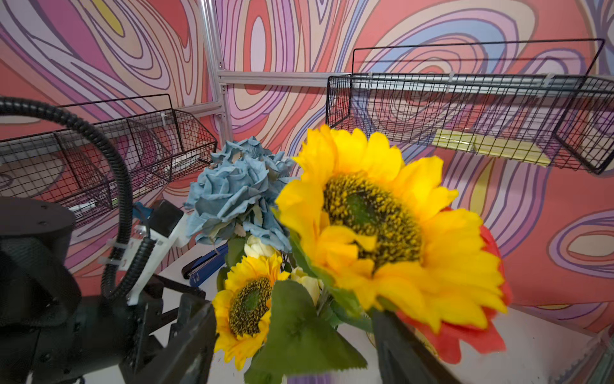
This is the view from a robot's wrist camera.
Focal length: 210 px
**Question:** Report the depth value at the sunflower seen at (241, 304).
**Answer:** about 20.3 centimeters

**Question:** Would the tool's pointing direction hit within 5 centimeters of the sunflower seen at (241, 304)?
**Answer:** no

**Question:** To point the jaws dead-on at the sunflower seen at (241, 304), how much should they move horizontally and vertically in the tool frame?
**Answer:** left 5.4 centimeters; down 9.2 centimeters

